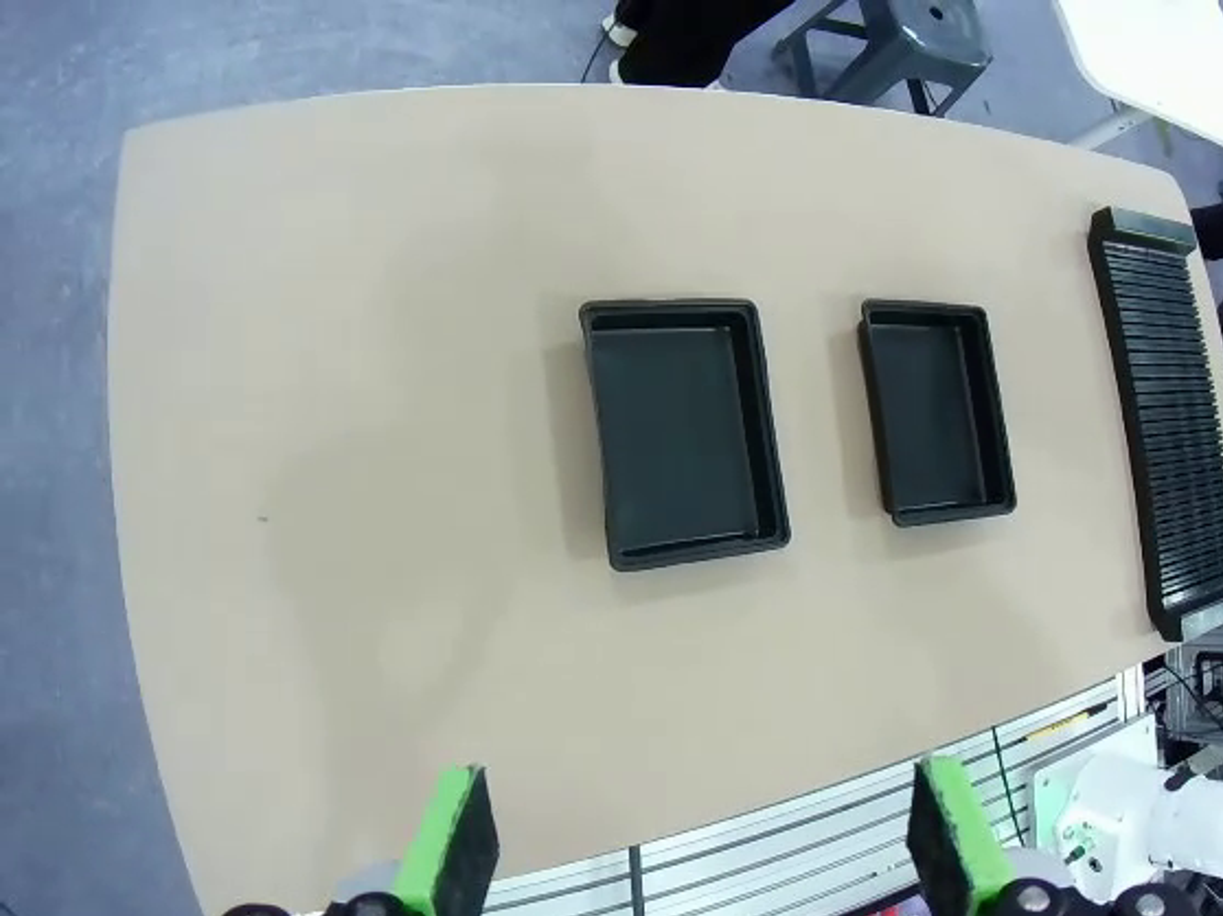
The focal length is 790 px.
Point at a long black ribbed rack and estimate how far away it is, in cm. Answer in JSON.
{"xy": [1195, 590], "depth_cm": 77.6}
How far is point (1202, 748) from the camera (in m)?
1.897
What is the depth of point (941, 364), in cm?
67.9
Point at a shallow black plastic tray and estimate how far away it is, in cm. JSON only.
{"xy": [693, 491], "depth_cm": 58.8}
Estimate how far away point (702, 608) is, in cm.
58.8
